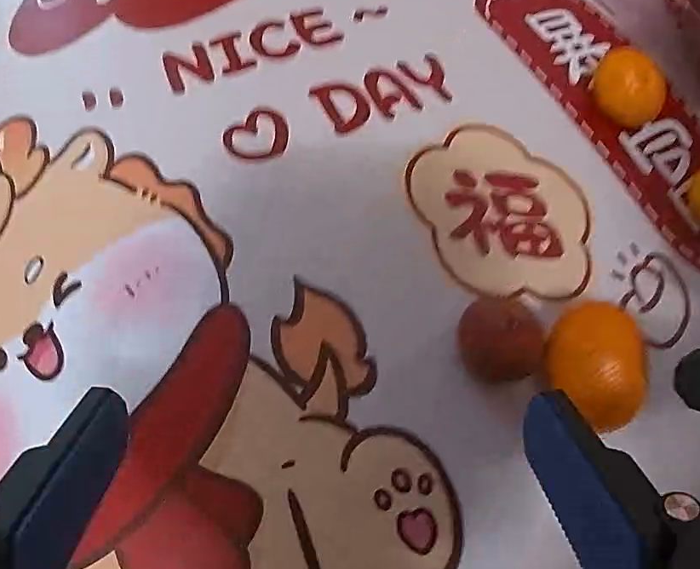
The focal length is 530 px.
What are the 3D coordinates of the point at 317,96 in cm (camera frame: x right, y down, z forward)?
(-1.5, -8.7, 23.2)

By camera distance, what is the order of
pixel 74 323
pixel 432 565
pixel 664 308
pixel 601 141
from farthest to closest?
1. pixel 601 141
2. pixel 664 308
3. pixel 74 323
4. pixel 432 565

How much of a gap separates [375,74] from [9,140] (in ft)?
0.612

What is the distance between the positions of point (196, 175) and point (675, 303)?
8.69 inches

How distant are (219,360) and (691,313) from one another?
0.206 metres

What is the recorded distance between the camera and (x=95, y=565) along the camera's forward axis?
0.149 meters

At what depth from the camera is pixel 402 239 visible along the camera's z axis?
20.6 centimetres

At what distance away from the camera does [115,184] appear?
0.679 feet

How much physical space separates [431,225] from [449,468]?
0.313 ft

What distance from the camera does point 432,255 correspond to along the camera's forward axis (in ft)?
0.672

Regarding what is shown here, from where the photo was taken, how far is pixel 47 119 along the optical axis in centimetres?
21.8

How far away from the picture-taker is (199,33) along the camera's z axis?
24.5 cm

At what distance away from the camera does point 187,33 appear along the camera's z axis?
24.5 cm

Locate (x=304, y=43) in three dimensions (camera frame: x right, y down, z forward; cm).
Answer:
(-2.2, -12.2, 24.6)

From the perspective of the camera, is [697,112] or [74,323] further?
[697,112]

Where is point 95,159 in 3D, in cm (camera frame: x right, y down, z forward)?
(-11.4, -5.5, 21.1)

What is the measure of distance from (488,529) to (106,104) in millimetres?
247

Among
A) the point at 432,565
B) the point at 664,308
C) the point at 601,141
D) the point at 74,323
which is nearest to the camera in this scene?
the point at 432,565

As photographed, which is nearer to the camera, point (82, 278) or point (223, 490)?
point (223, 490)

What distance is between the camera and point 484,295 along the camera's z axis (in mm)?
200

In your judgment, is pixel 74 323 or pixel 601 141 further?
pixel 601 141

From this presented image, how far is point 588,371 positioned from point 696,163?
17.2 centimetres

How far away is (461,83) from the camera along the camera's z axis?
0.243 m
